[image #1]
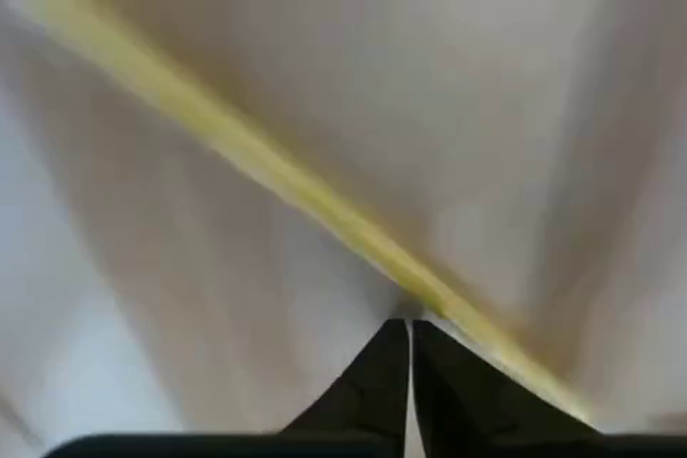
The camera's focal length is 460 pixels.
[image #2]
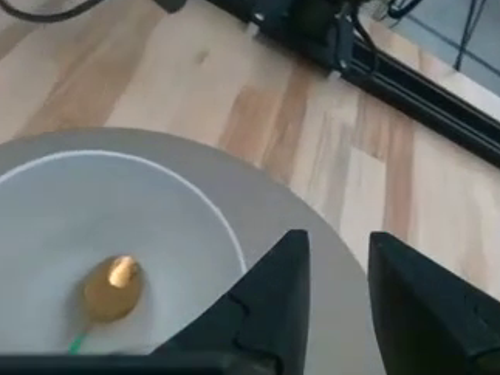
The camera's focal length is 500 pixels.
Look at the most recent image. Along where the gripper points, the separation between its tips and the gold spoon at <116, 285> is 160 mm.
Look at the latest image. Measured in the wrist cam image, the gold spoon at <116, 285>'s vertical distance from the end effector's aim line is 117 mm down.
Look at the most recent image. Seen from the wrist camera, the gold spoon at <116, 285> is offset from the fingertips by 116 mm left.
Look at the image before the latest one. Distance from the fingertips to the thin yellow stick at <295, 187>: 46 mm.
